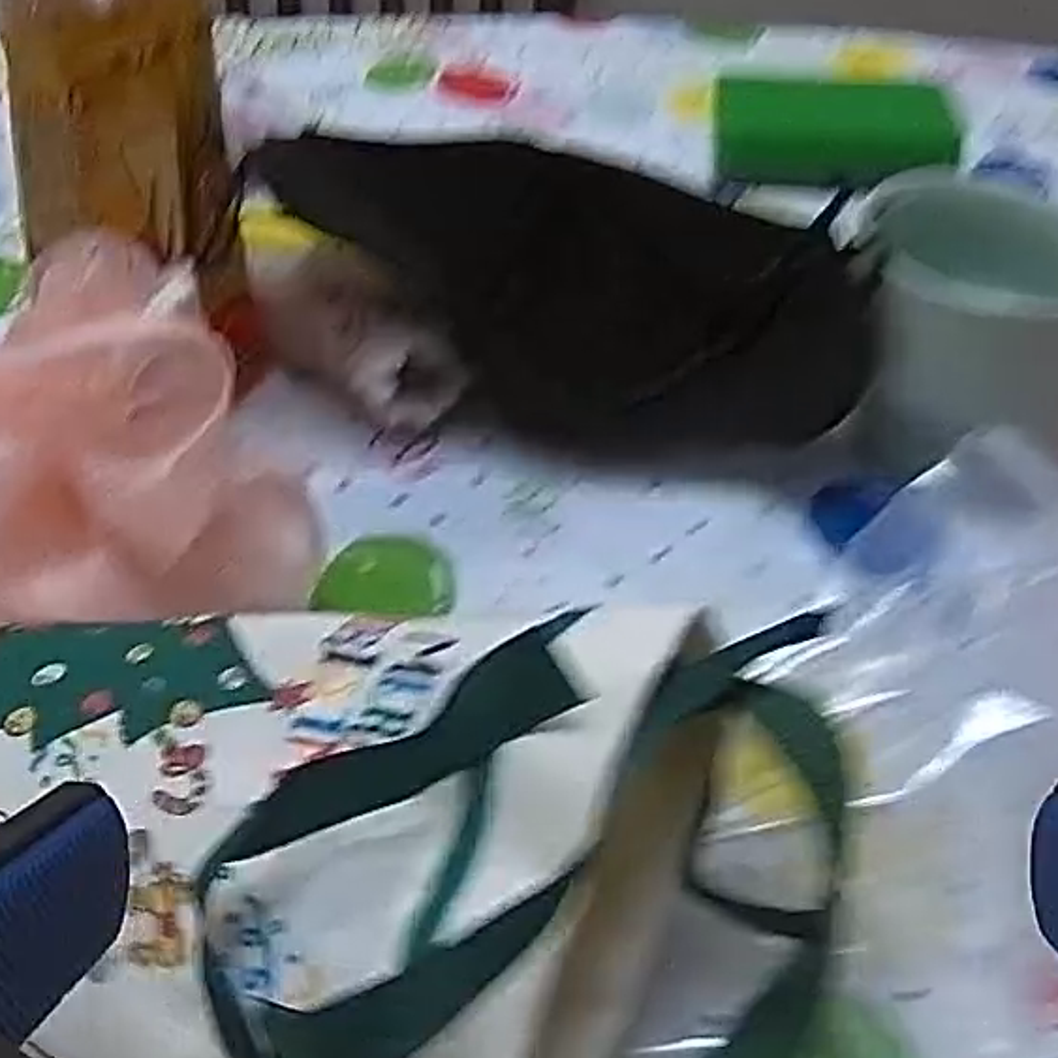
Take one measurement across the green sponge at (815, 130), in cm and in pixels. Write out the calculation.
Real span ≈ 10.1 cm
Edge pixels: (715, 127), (961, 136)
Span in the image = √((961 - 715)² + (136 - 127)²) = 246 px
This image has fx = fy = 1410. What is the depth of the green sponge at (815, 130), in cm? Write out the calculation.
Distance = focal length × real span / span in the image = 1410 × 10.1 / 246 = 57.9 cm
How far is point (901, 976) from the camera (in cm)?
27.2
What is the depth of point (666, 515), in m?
0.393
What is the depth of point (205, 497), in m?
0.312
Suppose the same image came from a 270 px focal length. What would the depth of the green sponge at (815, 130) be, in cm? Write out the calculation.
Distance = focal length × real span / span in the image = 270 × 10.1 / 246 = 11.1 cm
